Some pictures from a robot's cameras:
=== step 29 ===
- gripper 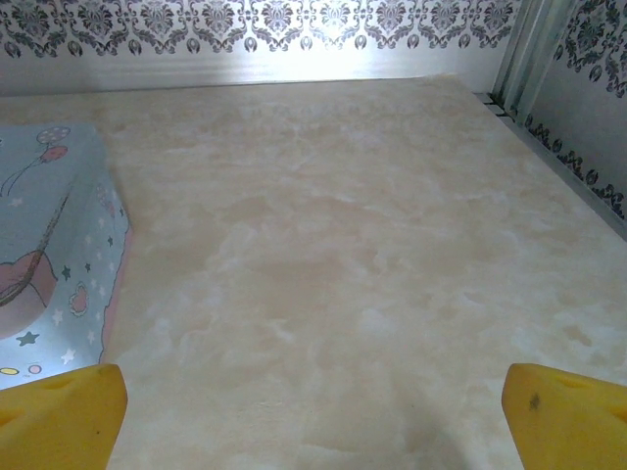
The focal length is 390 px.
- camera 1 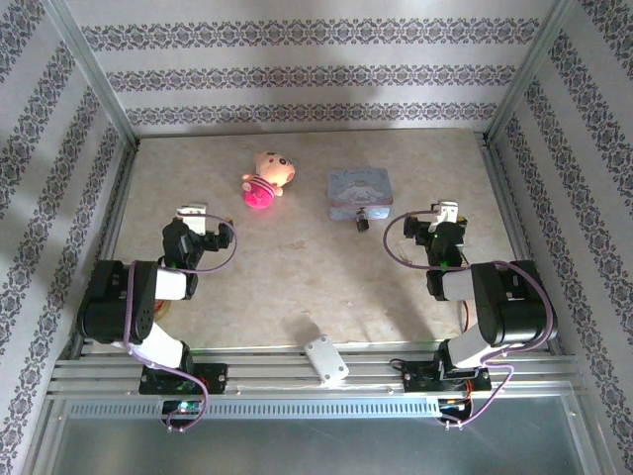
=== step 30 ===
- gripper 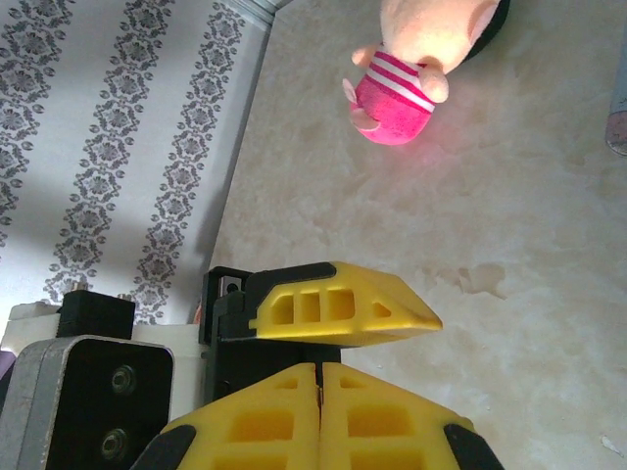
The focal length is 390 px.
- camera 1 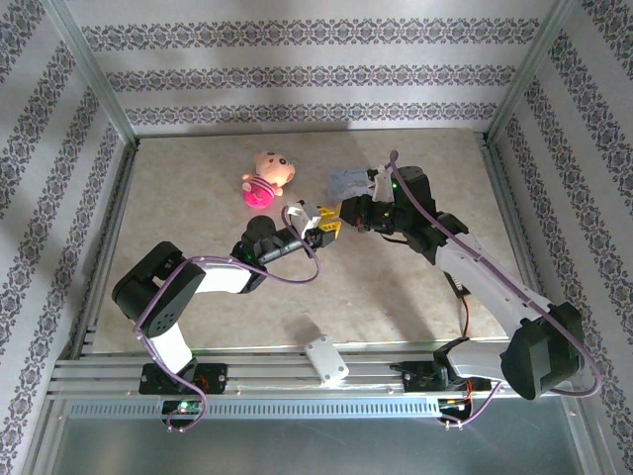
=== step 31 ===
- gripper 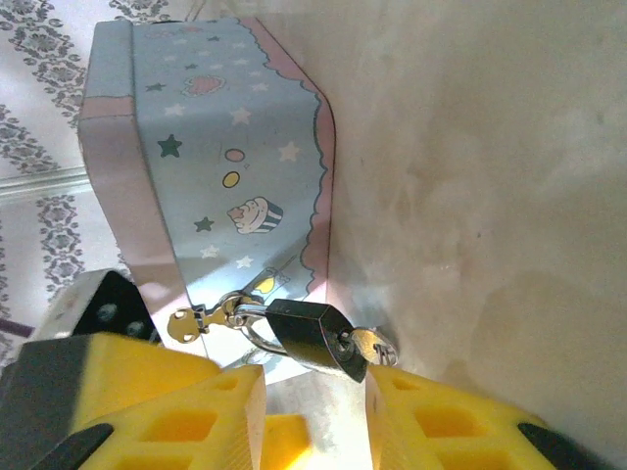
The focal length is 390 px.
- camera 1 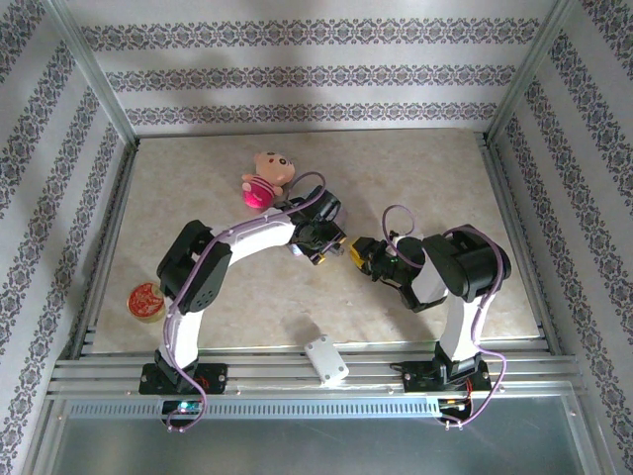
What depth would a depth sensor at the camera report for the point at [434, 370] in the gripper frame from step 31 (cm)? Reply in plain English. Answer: Maybe 9.7 cm.
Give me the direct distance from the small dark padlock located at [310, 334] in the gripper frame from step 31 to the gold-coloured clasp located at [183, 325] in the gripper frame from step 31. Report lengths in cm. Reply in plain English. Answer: 6.0 cm or so.
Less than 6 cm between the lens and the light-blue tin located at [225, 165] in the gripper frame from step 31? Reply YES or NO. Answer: NO
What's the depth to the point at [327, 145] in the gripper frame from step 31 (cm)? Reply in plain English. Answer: 12.8 cm, roughly.
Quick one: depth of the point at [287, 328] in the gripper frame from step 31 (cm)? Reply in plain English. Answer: Roughly 13.5 cm from the viewpoint.
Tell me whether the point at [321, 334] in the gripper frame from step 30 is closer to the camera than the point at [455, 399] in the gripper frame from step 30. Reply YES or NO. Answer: YES
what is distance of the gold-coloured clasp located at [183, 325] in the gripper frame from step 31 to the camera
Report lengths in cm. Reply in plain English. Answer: 15.7 cm, roughly.
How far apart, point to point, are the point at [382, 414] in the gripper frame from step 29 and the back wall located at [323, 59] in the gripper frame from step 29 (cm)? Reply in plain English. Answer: They're about 38.0 cm apart.
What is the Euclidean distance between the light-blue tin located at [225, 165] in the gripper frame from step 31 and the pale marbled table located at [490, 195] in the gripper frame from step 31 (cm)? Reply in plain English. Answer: Around 8.1 cm, point to point.
